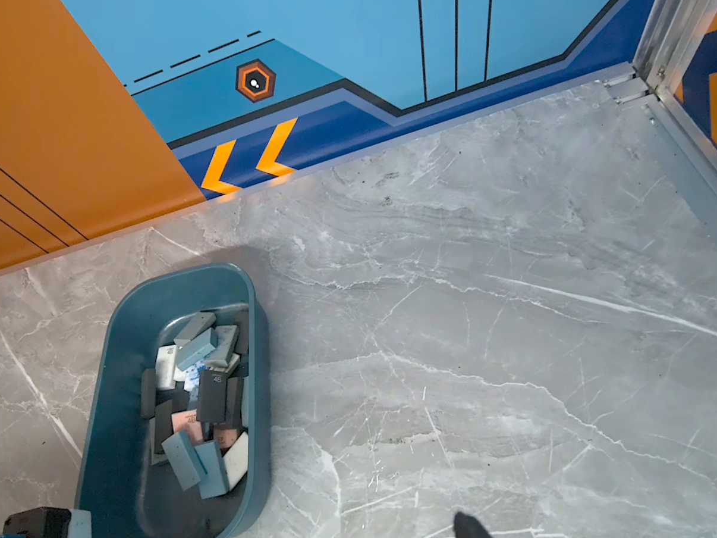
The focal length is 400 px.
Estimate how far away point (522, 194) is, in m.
0.427
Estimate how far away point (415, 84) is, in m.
0.482
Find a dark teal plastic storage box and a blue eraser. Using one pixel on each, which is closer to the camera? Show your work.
Dark teal plastic storage box: at (132, 496), depth ≈ 38.7 cm
Blue eraser: at (187, 466), depth ≈ 34.9 cm
Comparison: 34.9 < 38.7
Closer to the camera: blue eraser
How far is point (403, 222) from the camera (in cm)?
45.2
